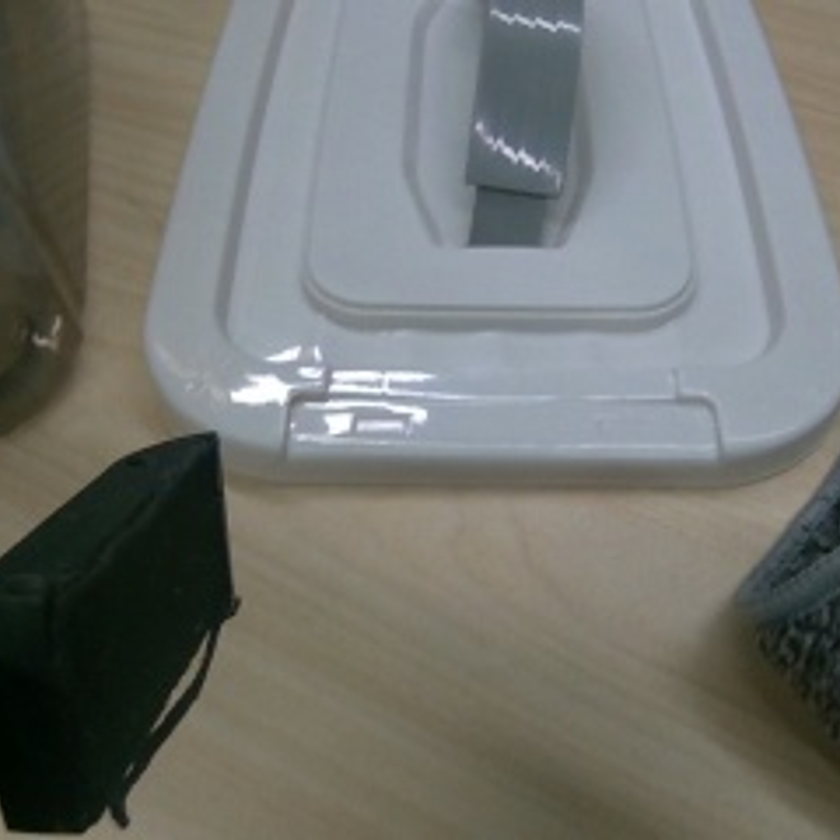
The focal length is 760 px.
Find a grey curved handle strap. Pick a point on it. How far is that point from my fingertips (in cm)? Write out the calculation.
Where the fingertips would meet: at (530, 478), depth ~ 11.2 cm
Grey curved handle strap: at (519, 61), depth ~ 18.5 cm
Forward = object depth - fingertip depth = 18.5 - 11.2 = 7.3 cm
Right of the fingertips ~ 0.3 cm
Down from the fingertips ~ -9.7 cm
Distance = sqrt(forward**2 + right**2 + down**2) = sqrt(7.3**2 + 0.3**2 + (-9.7)**2) = 12.1 cm
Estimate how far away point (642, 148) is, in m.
0.210
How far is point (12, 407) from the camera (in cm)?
17.6
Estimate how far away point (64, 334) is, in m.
0.187
